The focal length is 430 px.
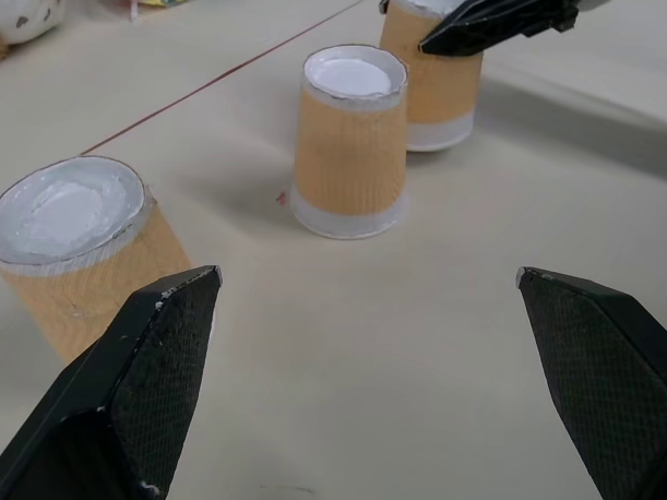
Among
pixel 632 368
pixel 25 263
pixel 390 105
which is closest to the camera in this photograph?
pixel 632 368

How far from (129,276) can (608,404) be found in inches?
5.61

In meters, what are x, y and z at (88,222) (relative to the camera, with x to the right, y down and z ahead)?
(-0.086, -0.010, 0.149)

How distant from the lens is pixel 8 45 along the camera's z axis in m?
0.343

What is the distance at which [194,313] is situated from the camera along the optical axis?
0.282ft

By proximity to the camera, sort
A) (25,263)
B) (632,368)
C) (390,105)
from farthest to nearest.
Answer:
(390,105)
(25,263)
(632,368)

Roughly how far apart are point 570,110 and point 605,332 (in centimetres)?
32.6

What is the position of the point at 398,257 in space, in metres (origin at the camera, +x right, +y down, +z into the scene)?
(0.037, 0.004, 0.243)

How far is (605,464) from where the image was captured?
0.071 metres

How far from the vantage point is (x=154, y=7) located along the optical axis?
0.432m

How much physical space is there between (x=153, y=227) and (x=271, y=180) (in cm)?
12.8

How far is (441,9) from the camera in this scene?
22.6cm

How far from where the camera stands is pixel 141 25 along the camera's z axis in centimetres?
40.8

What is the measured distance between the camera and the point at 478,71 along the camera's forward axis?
0.259 meters

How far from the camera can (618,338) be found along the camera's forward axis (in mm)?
68

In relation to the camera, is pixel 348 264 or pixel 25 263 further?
pixel 348 264

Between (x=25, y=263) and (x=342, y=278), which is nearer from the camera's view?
(x=25, y=263)

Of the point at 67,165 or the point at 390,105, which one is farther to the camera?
the point at 390,105

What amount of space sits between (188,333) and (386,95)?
155 millimetres

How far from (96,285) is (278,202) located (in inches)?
5.36

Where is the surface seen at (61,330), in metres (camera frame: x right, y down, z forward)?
(-0.098, 0.029, 0.153)

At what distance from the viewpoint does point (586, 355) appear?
3.00 inches

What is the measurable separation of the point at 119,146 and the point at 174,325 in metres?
0.262
